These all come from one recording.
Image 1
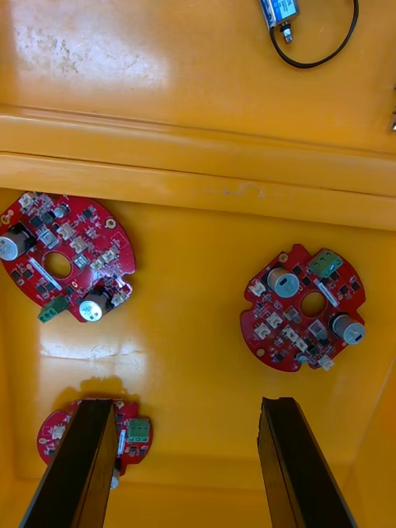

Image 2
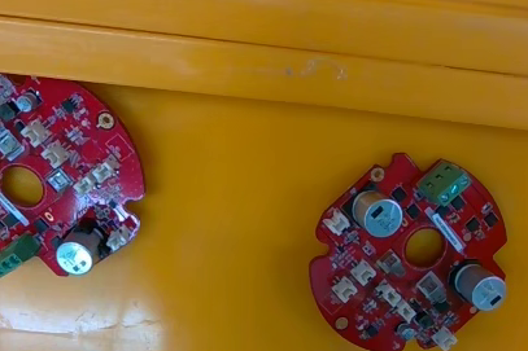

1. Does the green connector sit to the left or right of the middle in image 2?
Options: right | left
left
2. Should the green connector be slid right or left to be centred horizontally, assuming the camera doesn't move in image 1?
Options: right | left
left
